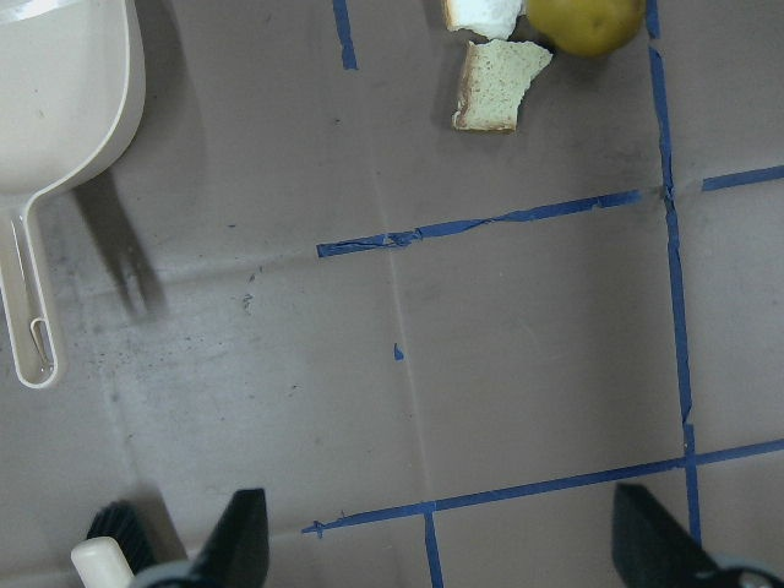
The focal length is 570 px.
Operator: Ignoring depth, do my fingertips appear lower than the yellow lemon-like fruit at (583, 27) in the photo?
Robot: yes
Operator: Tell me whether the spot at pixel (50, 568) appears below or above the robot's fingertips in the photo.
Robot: below
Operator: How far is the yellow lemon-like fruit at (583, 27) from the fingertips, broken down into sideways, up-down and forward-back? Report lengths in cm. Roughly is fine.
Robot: right by 12 centimeters, up by 22 centimeters, forward by 26 centimeters
